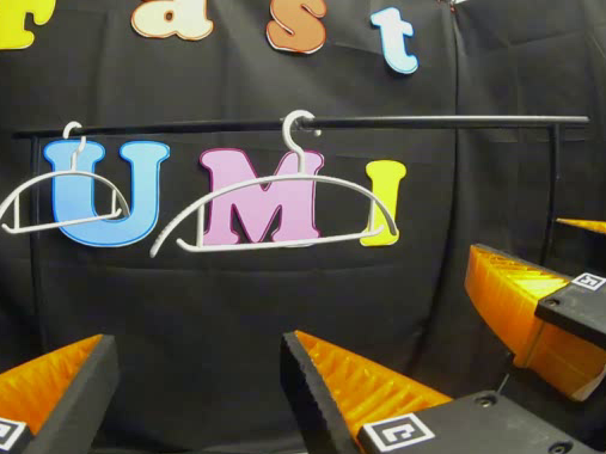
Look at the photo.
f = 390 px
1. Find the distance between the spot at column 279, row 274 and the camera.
That's 1.066 m.
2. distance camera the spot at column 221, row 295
1.010 m.
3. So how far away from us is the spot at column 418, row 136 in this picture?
Somewhere near 1.202 m.
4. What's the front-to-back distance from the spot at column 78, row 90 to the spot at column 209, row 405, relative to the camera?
Depth difference is 0.279 m.
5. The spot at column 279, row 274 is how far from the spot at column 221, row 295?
That's roughly 0.171 m.
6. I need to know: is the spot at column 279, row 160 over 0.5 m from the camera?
Yes
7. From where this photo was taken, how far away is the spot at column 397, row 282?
1.257 m.
